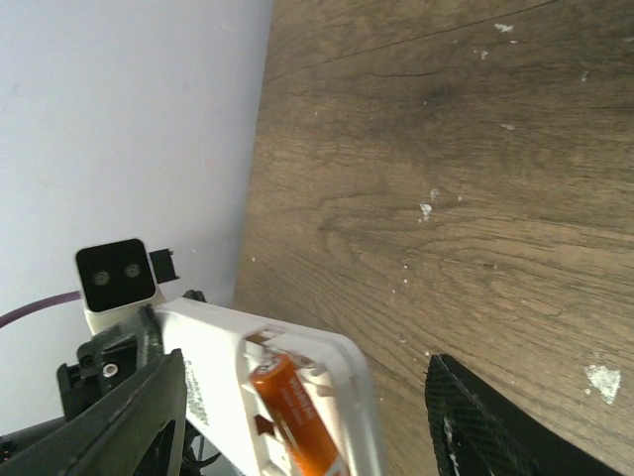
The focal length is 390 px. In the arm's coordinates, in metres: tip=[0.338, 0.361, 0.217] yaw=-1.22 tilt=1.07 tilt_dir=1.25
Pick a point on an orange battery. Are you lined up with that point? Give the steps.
Orange battery: at (311, 446)
Where the gripper would land if it went straight down: (625, 333)
Error right in the picture ~ 0.009 m, after correcting for the viewing angle (in raw pixels, the point is left of the landing spot)
Error up in the picture ~ -0.011 m
Picture right, in the arm's axes = (cos(yaw), sin(yaw)) = (cos(-1.22), sin(-1.22)) = (0.344, -0.939)
Picture up, in the arm's axes = (-sin(yaw), cos(yaw)) = (0.939, 0.344)
Move = error right * picture right + error up * picture up = 0.009 * (0.344, -0.939) + (-0.011) * (0.939, 0.344) = (-0.007, -0.012) m
Target = tip + move = (0.338, 0.361) + (-0.007, -0.012) = (0.331, 0.349) m
Length of the move = sqrt((-0.007)**2 + (-0.012)**2) = 0.014 m
Lined up (within 0.02 m)? 0.014 < 0.02, so yes
